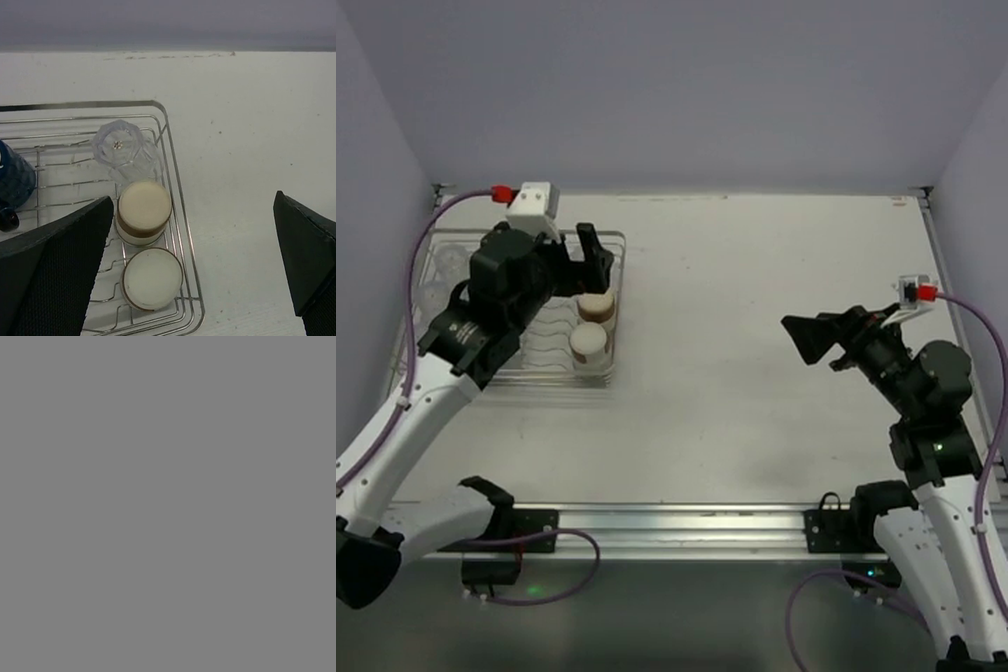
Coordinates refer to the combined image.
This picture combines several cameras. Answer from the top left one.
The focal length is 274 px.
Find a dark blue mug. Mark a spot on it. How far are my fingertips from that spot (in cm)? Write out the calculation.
Where the fingertips would meet: pixel (193, 215), depth ≈ 14.8 cm
Dark blue mug: pixel (1, 171), depth ≈ 31.1 cm
Forward = object depth - fingertip depth = 31.1 - 14.8 = 16.3 cm
Right of the fingertips ≈ -23.1 cm
Down from the fingertips ≈ -2.3 cm
Total distance = √(forward² + right² + down²) = √(16.3² + (-23.1)² + (-2.3)²) = 28.4 cm
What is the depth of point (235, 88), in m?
0.592
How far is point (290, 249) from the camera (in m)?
0.121
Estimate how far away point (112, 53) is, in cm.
55.1
